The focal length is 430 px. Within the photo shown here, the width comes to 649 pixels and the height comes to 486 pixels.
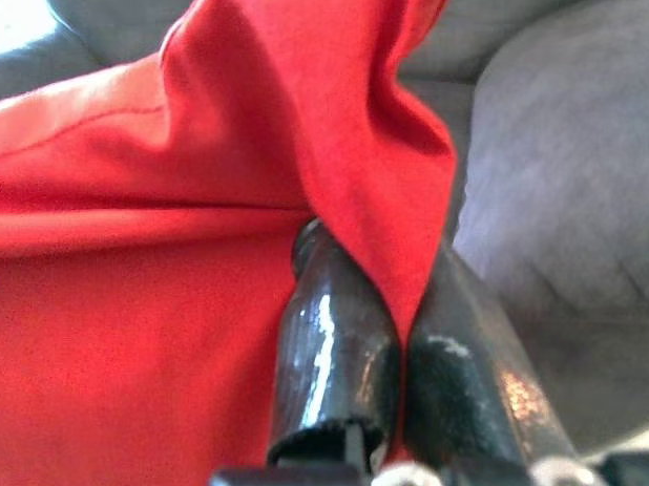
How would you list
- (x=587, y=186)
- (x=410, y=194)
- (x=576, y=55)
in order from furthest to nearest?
(x=576, y=55)
(x=587, y=186)
(x=410, y=194)

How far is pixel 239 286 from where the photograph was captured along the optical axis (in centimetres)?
9.6

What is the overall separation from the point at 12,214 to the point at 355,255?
0.272ft

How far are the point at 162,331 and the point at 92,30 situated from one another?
3.698 feet

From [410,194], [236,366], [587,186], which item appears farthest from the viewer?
[587,186]

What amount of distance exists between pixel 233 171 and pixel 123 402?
60mm

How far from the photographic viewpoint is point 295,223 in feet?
0.30

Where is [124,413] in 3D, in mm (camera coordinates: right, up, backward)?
(-46, -39, -97)

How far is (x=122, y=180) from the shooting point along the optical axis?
0.286 ft

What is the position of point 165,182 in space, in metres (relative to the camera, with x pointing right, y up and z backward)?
(-0.032, 0.012, -0.086)

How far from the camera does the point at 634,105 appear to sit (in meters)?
0.35

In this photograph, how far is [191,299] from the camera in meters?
0.10

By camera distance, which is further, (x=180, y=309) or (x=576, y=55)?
(x=576, y=55)

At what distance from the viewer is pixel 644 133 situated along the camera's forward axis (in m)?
0.32

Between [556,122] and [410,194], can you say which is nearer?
[410,194]

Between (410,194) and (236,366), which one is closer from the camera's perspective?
(410,194)

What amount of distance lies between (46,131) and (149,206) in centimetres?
2.7

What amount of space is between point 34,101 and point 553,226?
342 millimetres

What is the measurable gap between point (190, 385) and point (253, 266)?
0.03m

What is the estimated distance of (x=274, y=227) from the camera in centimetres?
9.4

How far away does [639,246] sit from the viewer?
29.8cm

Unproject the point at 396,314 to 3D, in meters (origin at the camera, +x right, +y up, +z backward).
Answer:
(0.010, -0.010, -0.058)

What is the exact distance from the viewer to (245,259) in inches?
3.83
